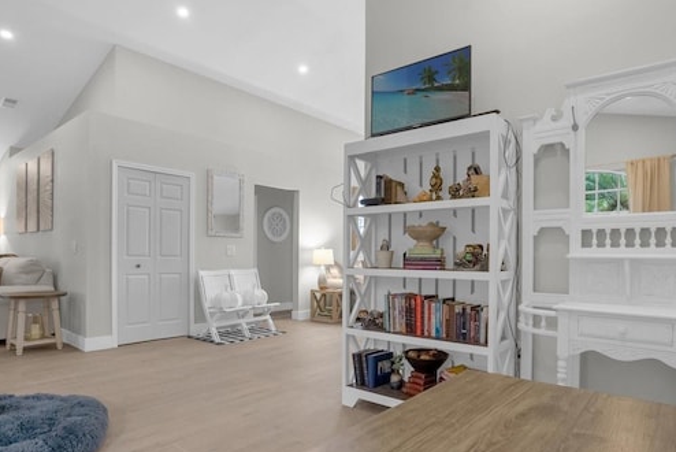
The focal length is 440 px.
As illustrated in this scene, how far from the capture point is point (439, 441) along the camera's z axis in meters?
0.66

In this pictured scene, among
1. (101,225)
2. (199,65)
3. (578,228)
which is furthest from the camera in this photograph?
(199,65)

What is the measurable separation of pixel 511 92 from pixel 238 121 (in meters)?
4.31

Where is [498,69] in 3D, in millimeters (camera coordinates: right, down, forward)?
(969, -939, 2645)

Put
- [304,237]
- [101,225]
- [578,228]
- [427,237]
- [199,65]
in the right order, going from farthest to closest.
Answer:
[304,237] → [199,65] → [101,225] → [427,237] → [578,228]

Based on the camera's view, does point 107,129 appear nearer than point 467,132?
No

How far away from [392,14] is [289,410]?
280cm

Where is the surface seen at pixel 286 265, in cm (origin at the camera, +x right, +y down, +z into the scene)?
(-88, 68, 762)

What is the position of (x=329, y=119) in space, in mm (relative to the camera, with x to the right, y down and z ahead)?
(-138, -1723, 7221)

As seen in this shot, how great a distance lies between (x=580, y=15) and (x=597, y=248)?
1.25 metres

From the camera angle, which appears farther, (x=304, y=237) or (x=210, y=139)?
(x=304, y=237)

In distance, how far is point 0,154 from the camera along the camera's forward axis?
23.2 ft

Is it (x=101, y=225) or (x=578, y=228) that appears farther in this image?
(x=101, y=225)

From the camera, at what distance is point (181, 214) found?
5.26 metres

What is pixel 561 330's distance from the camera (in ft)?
6.92

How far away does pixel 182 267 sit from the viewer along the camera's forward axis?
5.26 meters

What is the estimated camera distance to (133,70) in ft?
17.0

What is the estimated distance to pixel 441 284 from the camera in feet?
9.23

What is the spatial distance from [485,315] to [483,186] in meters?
0.71

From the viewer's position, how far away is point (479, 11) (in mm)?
2736

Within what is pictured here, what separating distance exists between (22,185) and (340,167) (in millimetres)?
4554

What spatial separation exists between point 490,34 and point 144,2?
3651 millimetres

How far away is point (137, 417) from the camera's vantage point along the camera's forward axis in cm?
266
